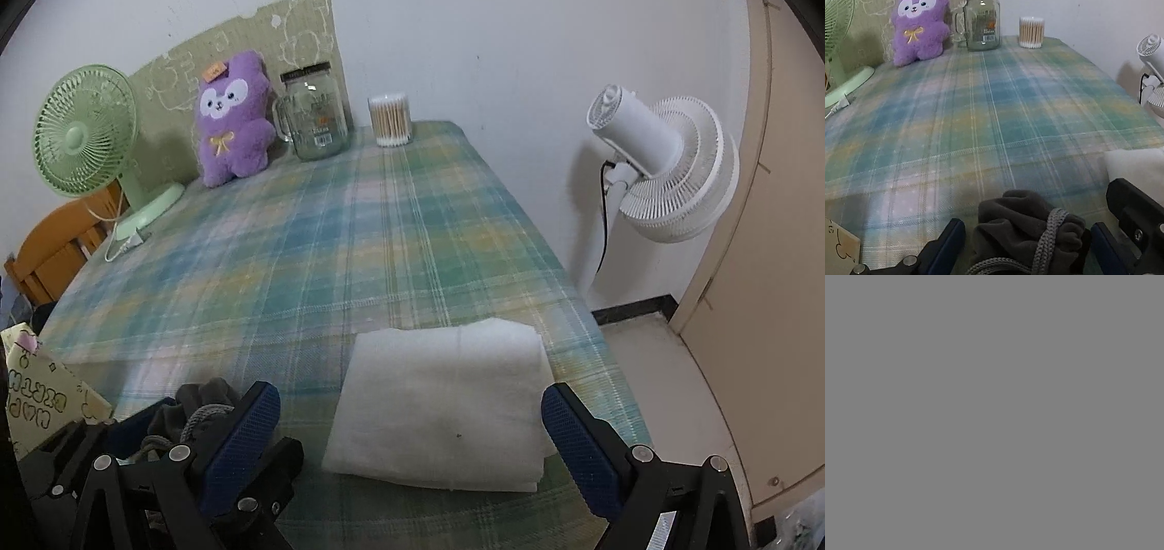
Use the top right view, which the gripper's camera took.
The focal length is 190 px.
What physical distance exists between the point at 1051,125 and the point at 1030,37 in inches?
11.67

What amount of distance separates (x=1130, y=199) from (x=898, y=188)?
16.5cm

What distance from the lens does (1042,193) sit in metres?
0.132

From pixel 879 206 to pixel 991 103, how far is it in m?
0.160

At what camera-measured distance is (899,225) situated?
123 millimetres

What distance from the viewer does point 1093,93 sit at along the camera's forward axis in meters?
0.239

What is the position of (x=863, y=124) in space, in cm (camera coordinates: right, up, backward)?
(-19.0, 2.7, -23.5)

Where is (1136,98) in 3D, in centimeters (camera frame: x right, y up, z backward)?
(58.6, 19.6, -65.7)

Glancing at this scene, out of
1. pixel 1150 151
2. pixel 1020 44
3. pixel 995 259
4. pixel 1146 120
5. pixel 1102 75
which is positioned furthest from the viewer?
pixel 1020 44

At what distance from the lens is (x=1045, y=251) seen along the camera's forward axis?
7.1 centimetres

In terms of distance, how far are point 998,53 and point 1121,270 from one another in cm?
40.4

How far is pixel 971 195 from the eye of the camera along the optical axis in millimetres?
137

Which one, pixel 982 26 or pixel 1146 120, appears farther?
pixel 982 26

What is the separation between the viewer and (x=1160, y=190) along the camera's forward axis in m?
0.095

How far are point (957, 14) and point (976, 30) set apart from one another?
0.411 ft

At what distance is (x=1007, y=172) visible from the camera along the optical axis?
15.0cm

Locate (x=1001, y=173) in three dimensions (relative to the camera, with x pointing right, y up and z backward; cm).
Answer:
(0.5, -2.8, -14.9)

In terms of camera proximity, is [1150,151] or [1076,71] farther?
[1076,71]

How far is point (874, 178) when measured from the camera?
15.9 centimetres

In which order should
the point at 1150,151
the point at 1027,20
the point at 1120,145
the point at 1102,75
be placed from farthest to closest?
1. the point at 1027,20
2. the point at 1102,75
3. the point at 1120,145
4. the point at 1150,151

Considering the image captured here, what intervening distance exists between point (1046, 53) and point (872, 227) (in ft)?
1.329

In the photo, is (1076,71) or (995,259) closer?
(995,259)

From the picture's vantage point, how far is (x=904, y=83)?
31.7 centimetres
